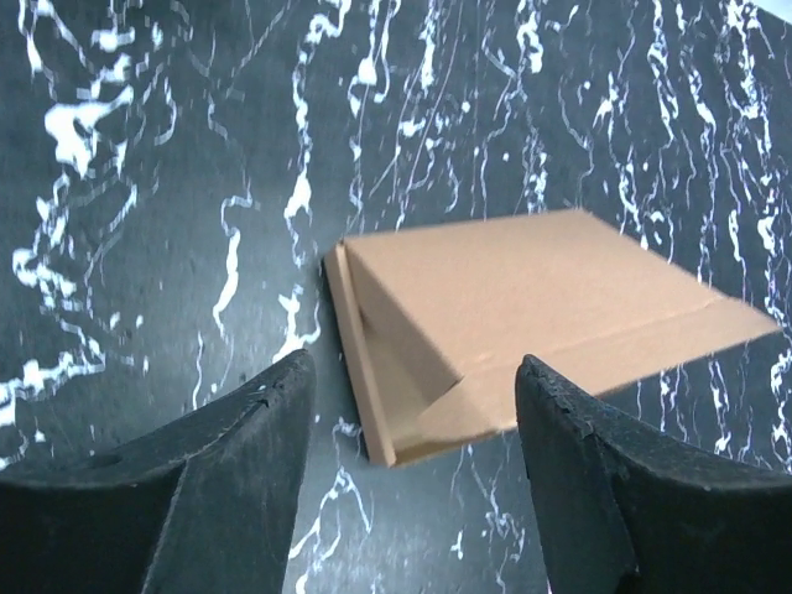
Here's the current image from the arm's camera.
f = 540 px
Input: What's the lateral misalignment of the box at (526,309) relative to the jaws?
Output: 5.5 cm to the right
Input: Along the approach axis, how far is the box at (526,309) ahead of the jaws?
Output: ~8.7 cm
